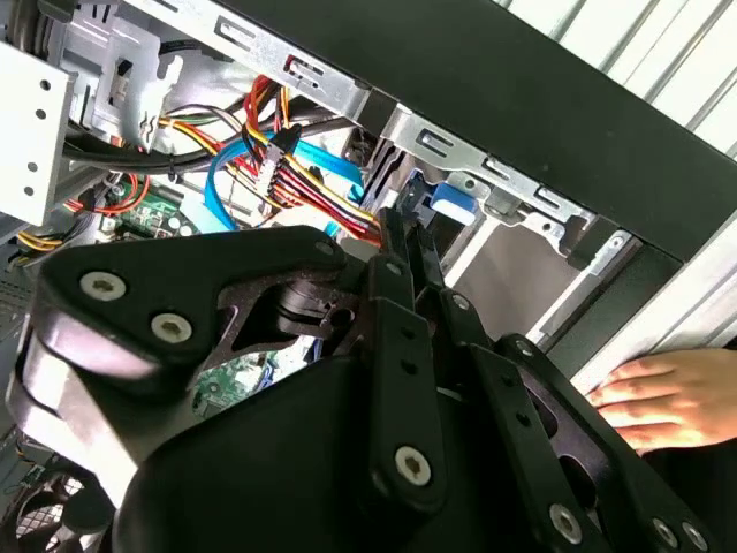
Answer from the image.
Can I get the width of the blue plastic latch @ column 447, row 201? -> 0.4 in.
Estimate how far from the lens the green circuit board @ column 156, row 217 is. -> 13.0 in.
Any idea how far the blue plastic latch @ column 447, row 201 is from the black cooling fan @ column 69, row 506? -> 14.4 in.
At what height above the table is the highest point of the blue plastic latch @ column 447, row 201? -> 6.5 in.
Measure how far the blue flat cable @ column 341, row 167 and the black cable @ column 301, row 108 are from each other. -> 1.9 in.
